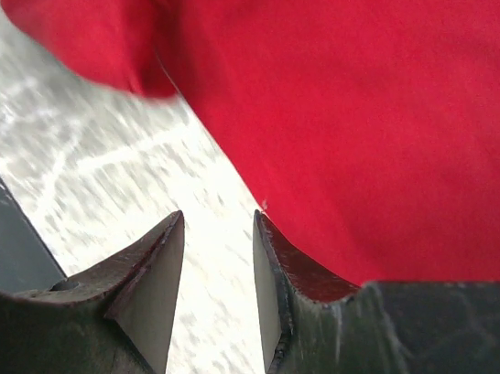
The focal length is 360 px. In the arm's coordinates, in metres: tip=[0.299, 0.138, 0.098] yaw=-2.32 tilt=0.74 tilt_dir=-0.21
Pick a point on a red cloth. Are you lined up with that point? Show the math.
Red cloth: at (352, 82)
Spot straight below the gripper: (282, 174)
Offset right in the image ≈ 0.038 m
Offset up in the image ≈ 0.055 m
Image right, in the arm's axes = (cos(yaw), sin(yaw)) = (cos(-2.32), sin(-2.32)) = (-0.681, -0.732)
Image up, in the arm's axes = (-sin(yaw), cos(yaw)) = (0.732, -0.681)
Move = offset right · image right + offset up · image up = 0.038 · (-0.681, -0.732) + 0.055 · (0.732, -0.681) = (0.014, -0.065) m
New position = tip + move = (0.299, 0.138) + (0.014, -0.065) = (0.313, 0.073) m
Length of the move = √(0.014² + (-0.065)²) = 0.066 m
Lined up (within 0.02 m)? 0.066 ≥ 0.02, so no
